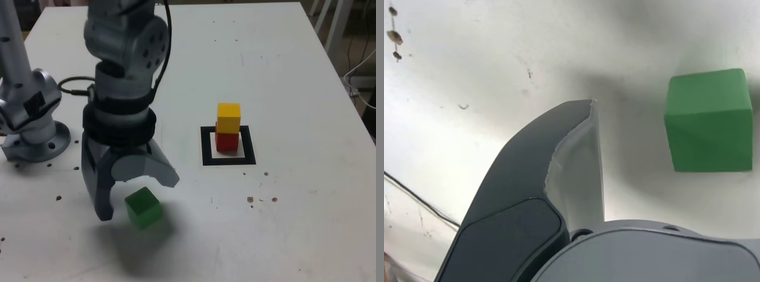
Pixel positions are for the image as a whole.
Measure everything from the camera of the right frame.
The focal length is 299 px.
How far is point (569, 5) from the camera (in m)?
0.165
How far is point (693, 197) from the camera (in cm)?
23.4
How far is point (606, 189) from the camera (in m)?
0.257
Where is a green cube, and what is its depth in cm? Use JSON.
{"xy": [709, 120], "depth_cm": 14.0}
